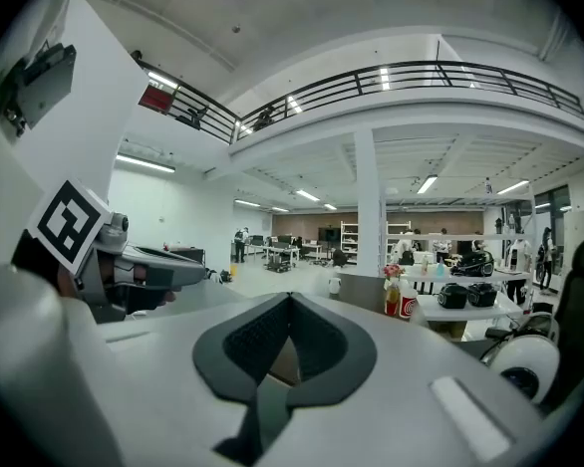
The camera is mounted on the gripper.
<question>Where along the depth axis is the surface at (x=299, y=106), counting from the camera? I need it in m. A rough figure will do. Answer in JSON.</question>
<answer>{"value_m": 2.0}</answer>
<question>Tell which is farther away: the surface at (x=265, y=114) or the surface at (x=259, y=273). Answer in JSON.</question>
<answer>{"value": "surface at (x=259, y=273)"}</answer>
<question>Which has the lower depth value, the surface at (x=277, y=247) or the surface at (x=371, y=162)? Answer in JSON.</question>
<answer>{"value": "surface at (x=371, y=162)"}</answer>
<question>Please estimate how far the surface at (x=277, y=247) lies from the surface at (x=371, y=162). I need it in m. A rough figure will do. Answer in JSON.</question>
<answer>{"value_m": 4.5}</answer>
<question>Farther one, the surface at (x=348, y=246) or the surface at (x=190, y=235)? Answer in JSON.</question>
<answer>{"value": "surface at (x=348, y=246)"}</answer>
<question>Now find how far the surface at (x=259, y=273) is from the surface at (x=299, y=106). I need it in m. A rough figure will do. Answer in JSON.</question>
<answer>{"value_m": 4.5}</answer>
